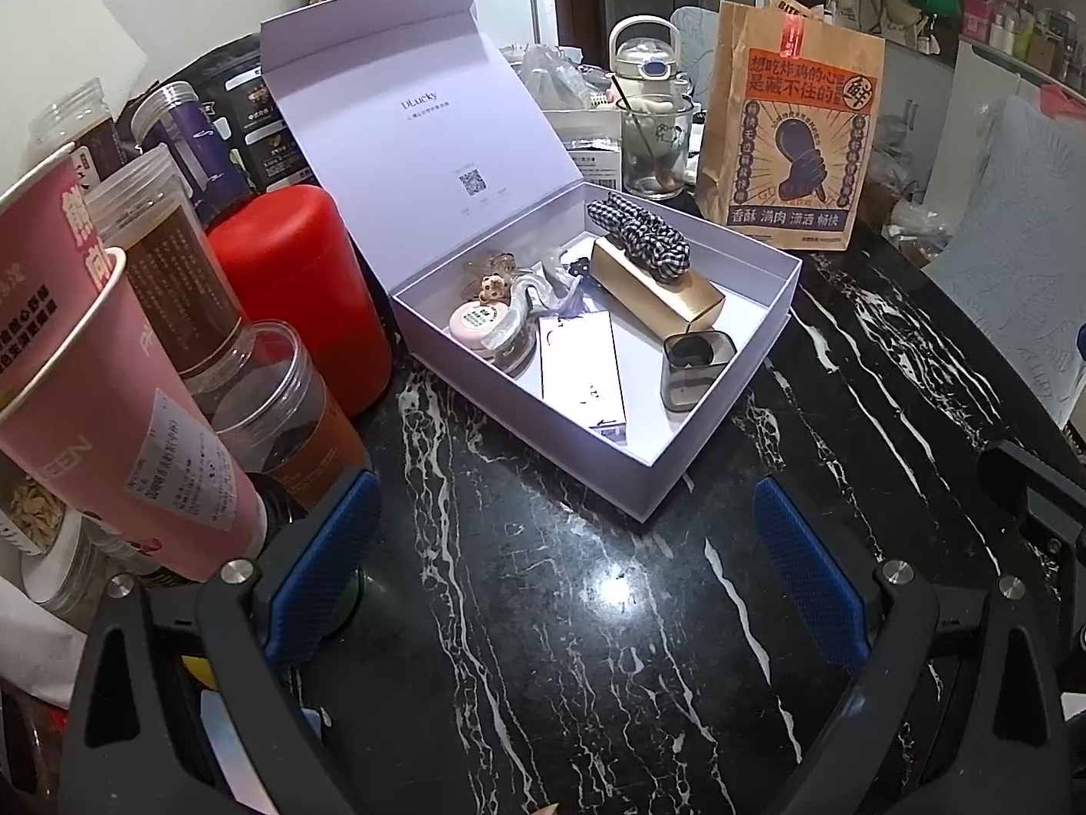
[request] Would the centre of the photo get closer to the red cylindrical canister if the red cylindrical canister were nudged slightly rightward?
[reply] Yes
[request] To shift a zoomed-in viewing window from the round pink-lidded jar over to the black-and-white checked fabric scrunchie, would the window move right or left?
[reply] Right
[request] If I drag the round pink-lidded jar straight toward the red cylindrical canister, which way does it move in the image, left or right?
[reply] Left
